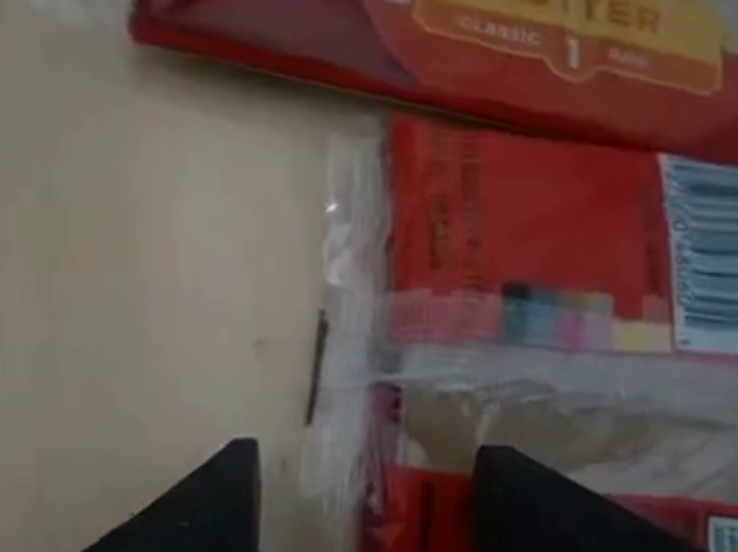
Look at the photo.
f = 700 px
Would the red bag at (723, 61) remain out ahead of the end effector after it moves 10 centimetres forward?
No.
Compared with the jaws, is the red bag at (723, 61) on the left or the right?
Right.
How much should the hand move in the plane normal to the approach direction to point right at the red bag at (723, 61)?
Right 7.2 centimetres, up 6.4 centimetres.
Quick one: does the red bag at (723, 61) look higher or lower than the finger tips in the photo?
Higher.
